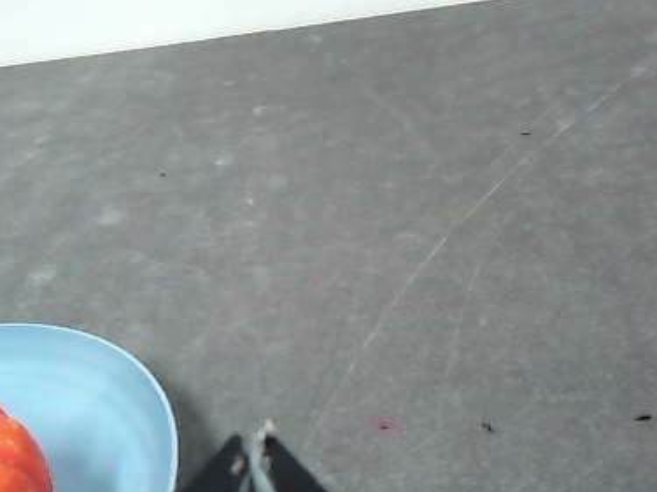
From the lens, point [514, 400] is about 0.297 m away.
The distance between the camera and point [526, 246] comes out to 0.384 m.
Point [600, 289] lies at roughly 0.349 m from the camera.
